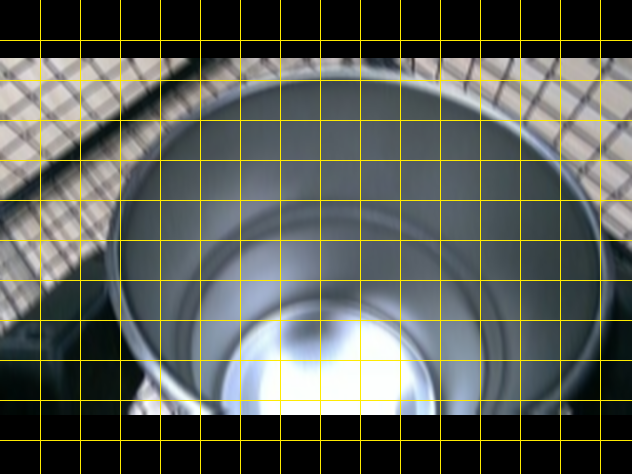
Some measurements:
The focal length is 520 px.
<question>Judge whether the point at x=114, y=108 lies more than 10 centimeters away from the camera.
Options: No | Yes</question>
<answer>Yes</answer>
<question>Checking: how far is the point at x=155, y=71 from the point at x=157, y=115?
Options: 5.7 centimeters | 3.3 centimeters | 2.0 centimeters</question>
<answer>2.0 centimeters</answer>
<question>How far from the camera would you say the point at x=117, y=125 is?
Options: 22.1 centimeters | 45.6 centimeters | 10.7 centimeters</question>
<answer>22.1 centimeters</answer>
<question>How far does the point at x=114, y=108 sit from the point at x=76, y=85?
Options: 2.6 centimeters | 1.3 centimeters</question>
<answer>2.6 centimeters</answer>
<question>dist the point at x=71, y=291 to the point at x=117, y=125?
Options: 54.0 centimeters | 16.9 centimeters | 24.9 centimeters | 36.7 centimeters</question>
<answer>16.9 centimeters</answer>
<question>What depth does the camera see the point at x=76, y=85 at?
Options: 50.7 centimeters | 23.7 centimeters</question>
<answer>23.7 centimeters</answer>
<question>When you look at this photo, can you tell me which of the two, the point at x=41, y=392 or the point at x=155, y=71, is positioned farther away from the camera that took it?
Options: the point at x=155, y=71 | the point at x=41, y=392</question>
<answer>the point at x=155, y=71</answer>
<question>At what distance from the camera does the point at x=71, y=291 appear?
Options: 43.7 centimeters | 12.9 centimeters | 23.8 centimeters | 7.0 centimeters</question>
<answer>7.0 centimeters</answer>
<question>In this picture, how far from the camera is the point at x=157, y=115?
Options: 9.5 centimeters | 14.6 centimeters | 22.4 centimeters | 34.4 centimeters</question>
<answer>22.4 centimeters</answer>
